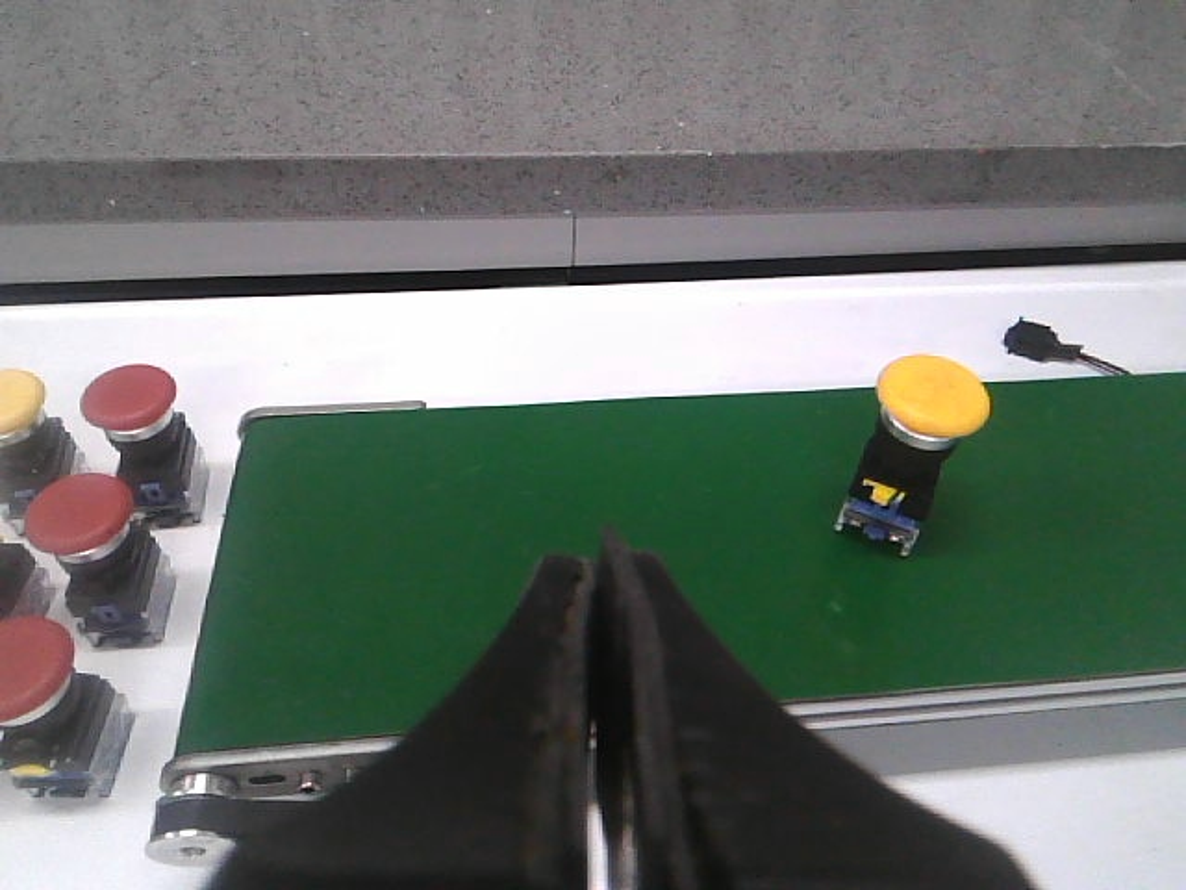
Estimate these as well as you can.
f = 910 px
For the shortest reach from an image edge to the red button at (125, 399), should the arm enter from the left or right edge?
Answer: left
Taking x to grow rightward, would the offset dx = x_object - x_centre for the red button at (125, 399) be negative or positive?
Answer: negative
If I flick the yellow button at (933, 394) sideways toward whichever left-or-right border of the image is farthest, does it go right or left?
Answer: left
